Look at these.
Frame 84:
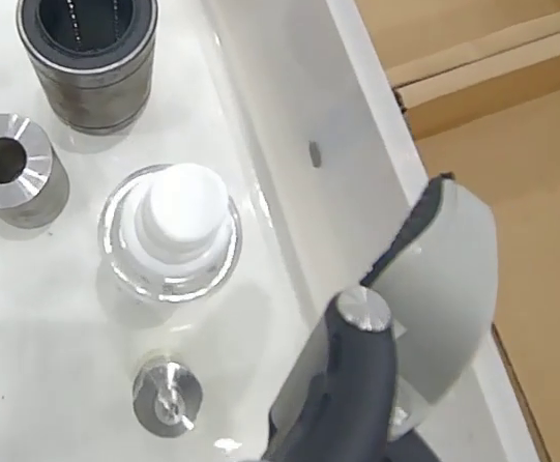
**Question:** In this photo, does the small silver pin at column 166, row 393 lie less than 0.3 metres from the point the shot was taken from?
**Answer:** Yes

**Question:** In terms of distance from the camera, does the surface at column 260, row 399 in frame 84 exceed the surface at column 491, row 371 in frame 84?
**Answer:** Yes

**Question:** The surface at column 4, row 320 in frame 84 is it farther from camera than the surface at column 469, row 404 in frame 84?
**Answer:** Yes

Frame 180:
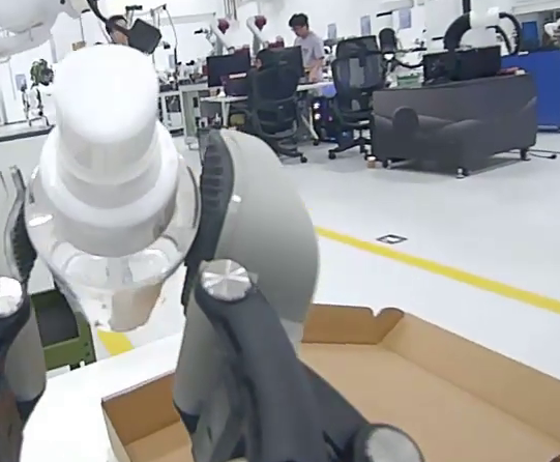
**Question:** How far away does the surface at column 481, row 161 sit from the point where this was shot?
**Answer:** Roughly 3.878 metres

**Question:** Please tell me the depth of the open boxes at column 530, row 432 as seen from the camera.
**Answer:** Roughly 0.596 metres

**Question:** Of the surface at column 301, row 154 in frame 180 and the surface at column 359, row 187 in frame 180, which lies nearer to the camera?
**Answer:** The surface at column 359, row 187 in frame 180

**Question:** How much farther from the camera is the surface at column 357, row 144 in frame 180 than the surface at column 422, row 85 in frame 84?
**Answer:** 4.527 metres

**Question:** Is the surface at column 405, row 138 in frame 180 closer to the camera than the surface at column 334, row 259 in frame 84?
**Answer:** No

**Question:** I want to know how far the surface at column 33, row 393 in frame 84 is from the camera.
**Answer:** Roughly 0.202 metres

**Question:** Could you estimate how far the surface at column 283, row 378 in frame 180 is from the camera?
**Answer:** Roughly 0.080 metres

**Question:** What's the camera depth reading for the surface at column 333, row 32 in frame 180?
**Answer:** Roughly 6.250 metres

